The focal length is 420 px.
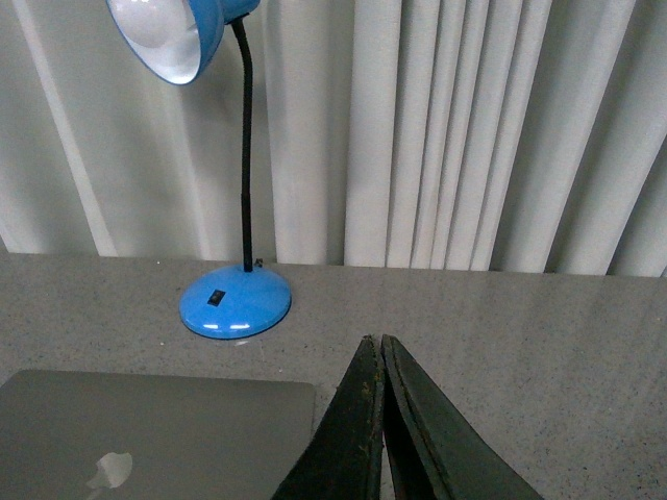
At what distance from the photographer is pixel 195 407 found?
39.5cm

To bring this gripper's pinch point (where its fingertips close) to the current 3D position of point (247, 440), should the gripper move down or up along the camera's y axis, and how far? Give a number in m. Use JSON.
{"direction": "down", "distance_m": 0.142}

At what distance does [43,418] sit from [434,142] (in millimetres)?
507

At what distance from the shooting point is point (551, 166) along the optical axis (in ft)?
1.759

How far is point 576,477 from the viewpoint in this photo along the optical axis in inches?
13.54

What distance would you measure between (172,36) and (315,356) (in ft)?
1.119

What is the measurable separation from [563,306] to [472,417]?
24.6 centimetres

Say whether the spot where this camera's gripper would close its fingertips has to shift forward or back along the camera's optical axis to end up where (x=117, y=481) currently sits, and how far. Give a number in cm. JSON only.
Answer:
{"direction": "forward", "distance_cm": 23.1}

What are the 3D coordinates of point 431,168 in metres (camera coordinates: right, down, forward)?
(0.126, -0.112, 0.532)

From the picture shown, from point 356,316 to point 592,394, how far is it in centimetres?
26.7

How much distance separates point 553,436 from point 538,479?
0.168 ft

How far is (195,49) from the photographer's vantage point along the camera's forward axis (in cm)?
35.6

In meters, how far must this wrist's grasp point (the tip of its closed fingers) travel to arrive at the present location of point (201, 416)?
0.341

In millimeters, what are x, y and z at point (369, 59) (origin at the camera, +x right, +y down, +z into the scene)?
(40, -220, 466)

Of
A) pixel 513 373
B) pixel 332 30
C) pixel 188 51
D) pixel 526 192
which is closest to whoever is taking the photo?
pixel 188 51

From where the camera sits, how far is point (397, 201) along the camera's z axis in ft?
1.855

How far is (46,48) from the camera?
475 millimetres

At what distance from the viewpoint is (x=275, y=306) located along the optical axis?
0.522 m

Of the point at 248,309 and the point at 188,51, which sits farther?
the point at 248,309

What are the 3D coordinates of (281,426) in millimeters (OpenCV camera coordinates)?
(-48, 157, 378)

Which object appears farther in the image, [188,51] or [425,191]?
[425,191]

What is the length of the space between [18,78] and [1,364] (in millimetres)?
362

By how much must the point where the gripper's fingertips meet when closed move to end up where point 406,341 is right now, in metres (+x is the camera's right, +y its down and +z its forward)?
(0.078, 0.079, 0.388)

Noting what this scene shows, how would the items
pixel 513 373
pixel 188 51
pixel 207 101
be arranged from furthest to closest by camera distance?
1. pixel 207 101
2. pixel 513 373
3. pixel 188 51

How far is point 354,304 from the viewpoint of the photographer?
54.8cm

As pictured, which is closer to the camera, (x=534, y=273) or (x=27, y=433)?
(x=27, y=433)

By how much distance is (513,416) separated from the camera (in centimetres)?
39.7
